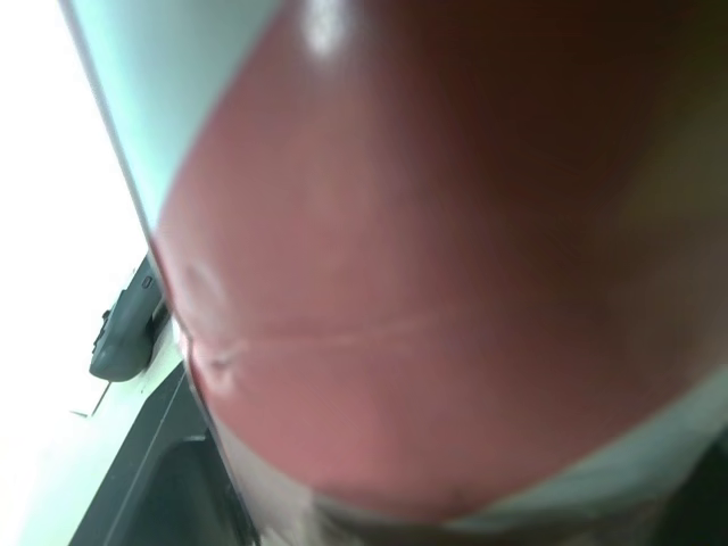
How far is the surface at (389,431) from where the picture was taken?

2.4 inches

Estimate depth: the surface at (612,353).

2.4 inches

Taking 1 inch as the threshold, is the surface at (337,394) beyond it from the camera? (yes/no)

yes

